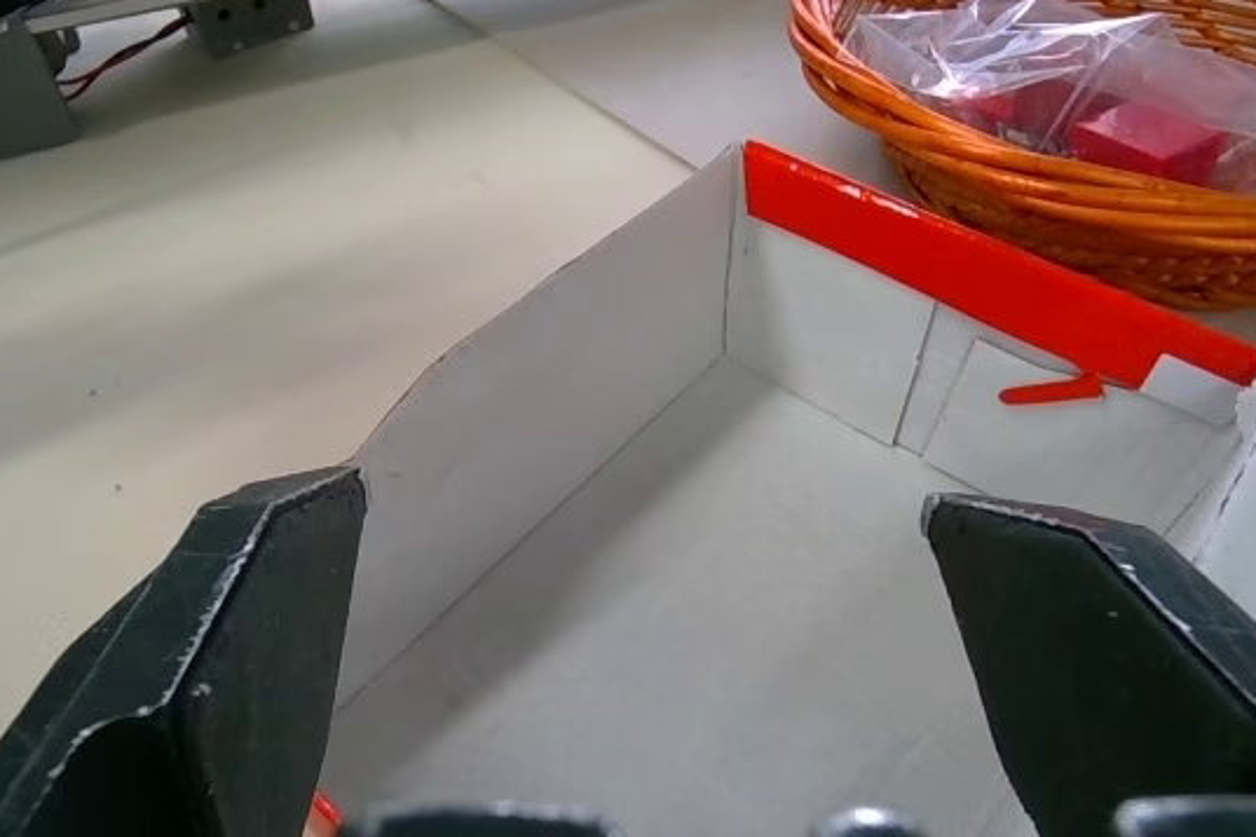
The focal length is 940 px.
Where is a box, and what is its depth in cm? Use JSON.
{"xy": [652, 603], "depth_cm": 24.0}
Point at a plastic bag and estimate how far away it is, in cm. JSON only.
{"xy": [1065, 80], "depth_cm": 31.1}
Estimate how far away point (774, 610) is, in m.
0.237
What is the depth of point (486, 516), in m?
0.238
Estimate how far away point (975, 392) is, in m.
0.241
